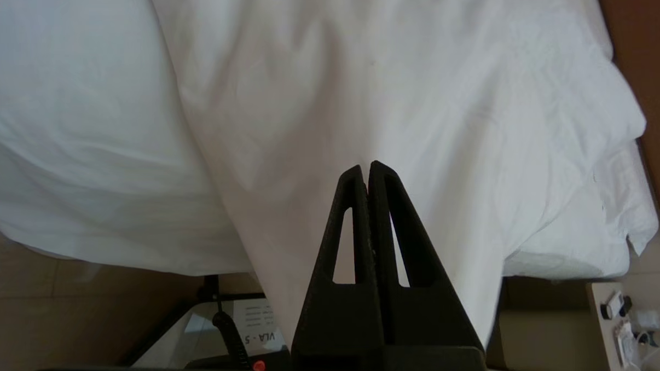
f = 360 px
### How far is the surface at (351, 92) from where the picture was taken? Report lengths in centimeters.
24.6

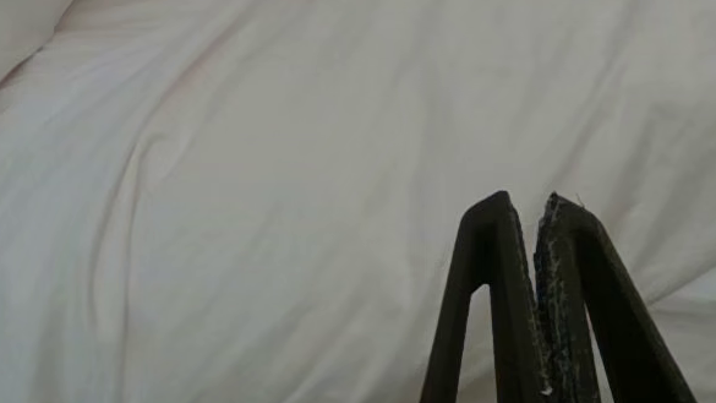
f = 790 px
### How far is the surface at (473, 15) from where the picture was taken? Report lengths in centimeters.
45.4

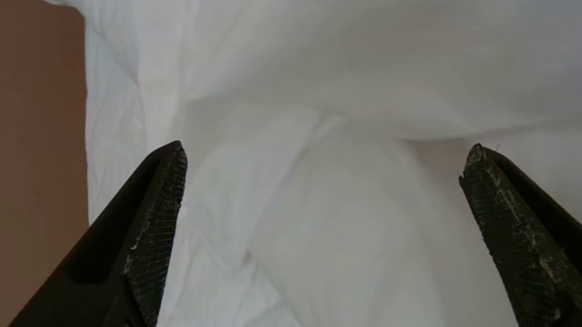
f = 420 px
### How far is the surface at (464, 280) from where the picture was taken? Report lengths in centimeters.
23.3

